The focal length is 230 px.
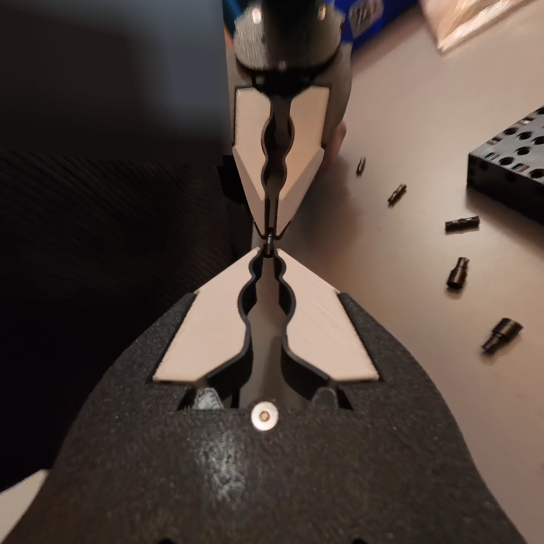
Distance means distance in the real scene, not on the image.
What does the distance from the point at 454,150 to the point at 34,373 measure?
322 mm

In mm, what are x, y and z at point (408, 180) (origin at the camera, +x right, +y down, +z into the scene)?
(106, -72, 178)

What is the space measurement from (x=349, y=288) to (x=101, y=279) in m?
0.181

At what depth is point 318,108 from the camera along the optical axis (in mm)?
150

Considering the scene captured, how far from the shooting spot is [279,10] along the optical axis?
0.154m

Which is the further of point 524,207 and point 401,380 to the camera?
point 524,207

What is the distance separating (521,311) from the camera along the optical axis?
4.24 inches

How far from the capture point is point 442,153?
173mm

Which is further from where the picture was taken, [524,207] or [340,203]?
[340,203]

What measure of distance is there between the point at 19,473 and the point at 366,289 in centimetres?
25.2

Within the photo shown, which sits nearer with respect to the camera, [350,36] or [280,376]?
[280,376]

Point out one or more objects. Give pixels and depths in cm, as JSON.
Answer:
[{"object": "table", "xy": [382, 265], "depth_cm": 15.6}, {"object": "loose pins", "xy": [462, 224], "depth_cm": 13.8}]

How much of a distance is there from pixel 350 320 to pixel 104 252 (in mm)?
182

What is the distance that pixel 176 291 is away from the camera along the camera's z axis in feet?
0.702

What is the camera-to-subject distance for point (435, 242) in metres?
0.145

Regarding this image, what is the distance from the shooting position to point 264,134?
15.5 cm

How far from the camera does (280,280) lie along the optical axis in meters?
0.104

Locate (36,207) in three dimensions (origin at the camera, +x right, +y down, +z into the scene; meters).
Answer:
(-0.148, -0.040, 0.144)
